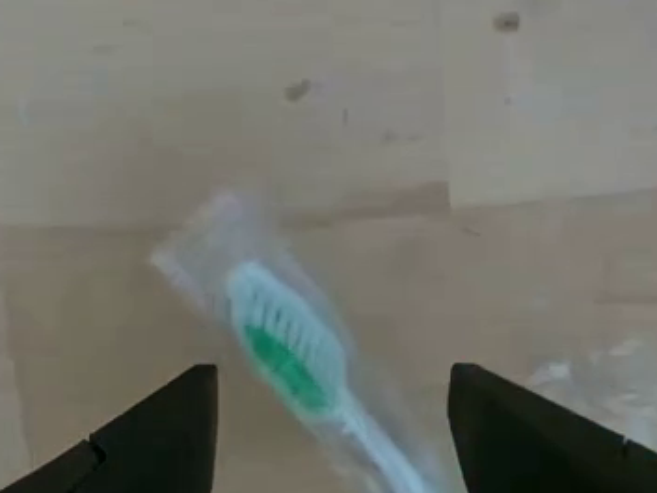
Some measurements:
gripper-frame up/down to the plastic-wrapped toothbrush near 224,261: 0.018 m up
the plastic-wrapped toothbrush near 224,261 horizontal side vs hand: left
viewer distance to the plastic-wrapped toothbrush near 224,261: 0.119 m
